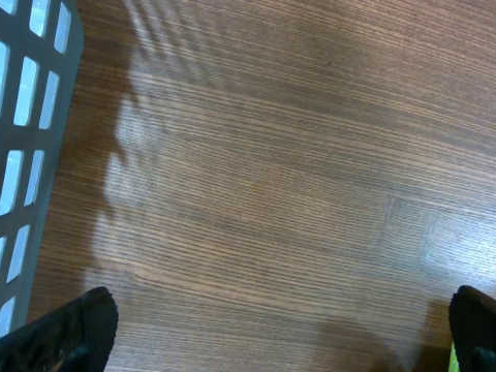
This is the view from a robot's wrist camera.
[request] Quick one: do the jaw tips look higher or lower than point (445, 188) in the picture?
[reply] lower
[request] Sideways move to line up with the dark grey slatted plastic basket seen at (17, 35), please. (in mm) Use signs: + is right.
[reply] -109
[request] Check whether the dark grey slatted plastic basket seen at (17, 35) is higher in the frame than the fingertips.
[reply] yes
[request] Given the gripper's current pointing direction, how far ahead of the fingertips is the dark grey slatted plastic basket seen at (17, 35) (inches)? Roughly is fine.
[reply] 3
